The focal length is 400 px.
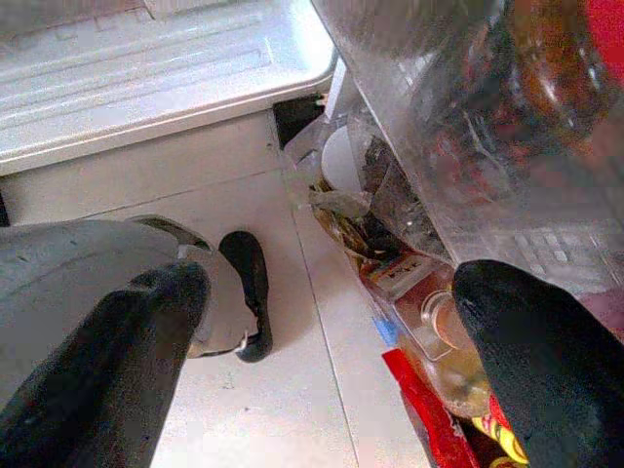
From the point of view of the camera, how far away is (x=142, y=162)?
1.868 ft

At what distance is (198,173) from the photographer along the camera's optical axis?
0.584 m

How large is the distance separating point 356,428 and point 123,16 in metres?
0.651

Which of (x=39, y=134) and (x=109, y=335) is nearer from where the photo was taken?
(x=109, y=335)

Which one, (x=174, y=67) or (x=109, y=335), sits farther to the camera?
(x=174, y=67)

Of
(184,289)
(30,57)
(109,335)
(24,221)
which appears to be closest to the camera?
(109,335)

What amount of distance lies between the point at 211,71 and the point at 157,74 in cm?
7.5

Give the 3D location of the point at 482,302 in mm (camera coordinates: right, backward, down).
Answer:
(38, -89, 16)

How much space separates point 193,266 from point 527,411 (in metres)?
0.081

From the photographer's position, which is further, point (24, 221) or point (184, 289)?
point (24, 221)

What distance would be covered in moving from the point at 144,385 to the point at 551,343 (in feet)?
0.238

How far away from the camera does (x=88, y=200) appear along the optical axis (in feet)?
1.874

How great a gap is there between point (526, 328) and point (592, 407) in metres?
0.017

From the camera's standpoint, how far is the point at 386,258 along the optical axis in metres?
0.395

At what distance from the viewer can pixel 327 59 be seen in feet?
1.628

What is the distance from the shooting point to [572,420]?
6.5cm

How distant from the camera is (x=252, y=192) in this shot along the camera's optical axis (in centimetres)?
60.1

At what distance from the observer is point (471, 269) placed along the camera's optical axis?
0.097 meters

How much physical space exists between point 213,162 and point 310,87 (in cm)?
17.8

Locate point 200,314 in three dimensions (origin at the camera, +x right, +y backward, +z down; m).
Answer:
(-0.029, -0.104, 0.022)

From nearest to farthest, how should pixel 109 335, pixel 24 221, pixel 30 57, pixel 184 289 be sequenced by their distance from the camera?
pixel 109 335
pixel 184 289
pixel 30 57
pixel 24 221

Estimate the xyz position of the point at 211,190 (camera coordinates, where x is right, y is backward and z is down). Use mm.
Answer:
(-151, -592, -61)

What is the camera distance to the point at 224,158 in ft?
1.910
